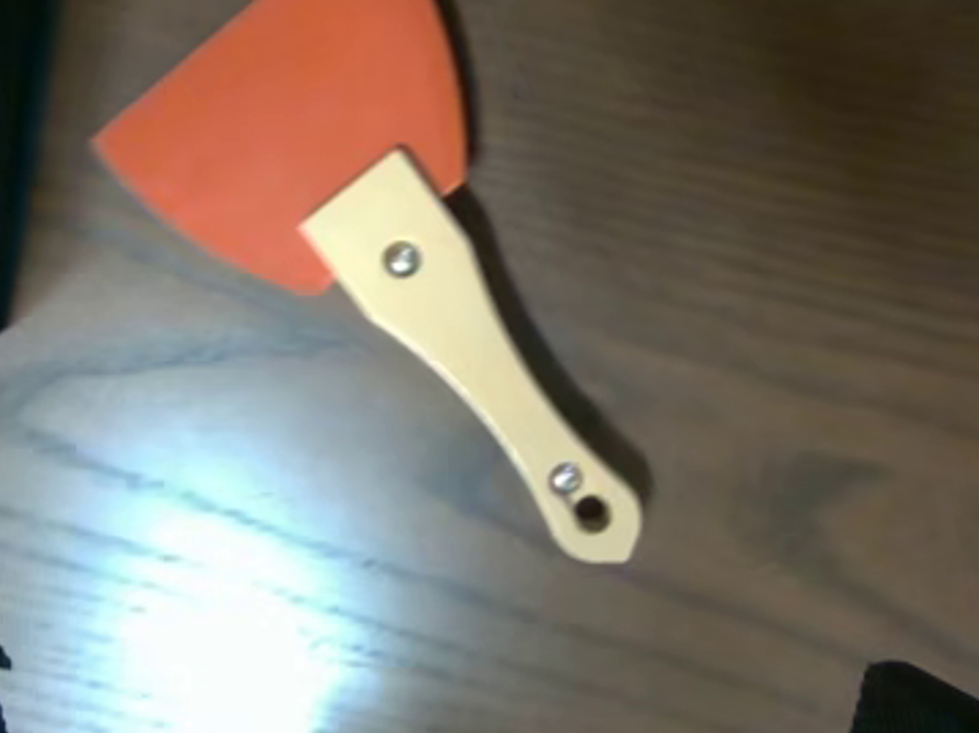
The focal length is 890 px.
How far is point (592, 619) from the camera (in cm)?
27.2
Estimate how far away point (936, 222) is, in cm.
24.4
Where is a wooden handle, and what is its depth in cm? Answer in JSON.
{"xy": [386, 236], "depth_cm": 23.8}
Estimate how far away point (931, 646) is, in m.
0.27
